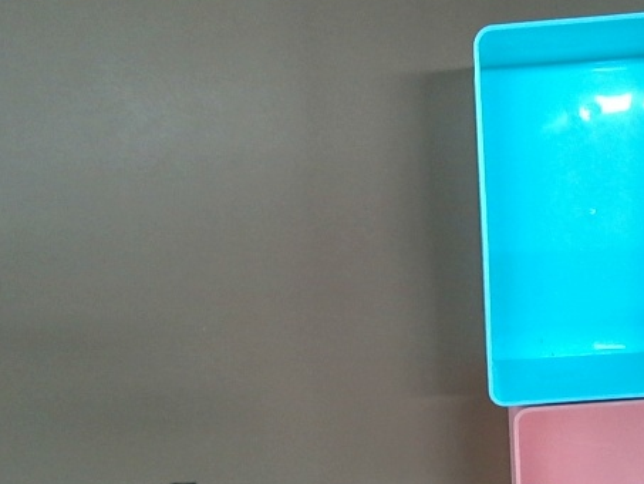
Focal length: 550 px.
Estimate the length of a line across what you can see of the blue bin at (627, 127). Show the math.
True size ≈ 32.3 cm
Opposite edges: (626, 14), (643, 395)
Size in the image = √((643 − 626)² + (395 − 14)²) = 381 px
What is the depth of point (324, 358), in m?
0.599
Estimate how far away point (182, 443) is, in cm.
62.4
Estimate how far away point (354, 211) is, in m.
0.566
